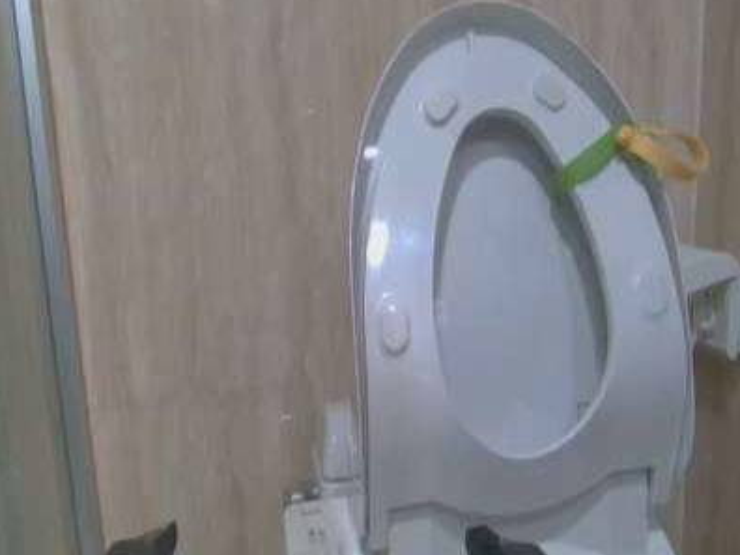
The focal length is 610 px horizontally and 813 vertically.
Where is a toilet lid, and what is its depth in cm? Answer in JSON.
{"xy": [524, 350], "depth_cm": 75.3}
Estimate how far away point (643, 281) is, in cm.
68.6
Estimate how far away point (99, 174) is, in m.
0.969
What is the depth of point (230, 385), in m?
1.030
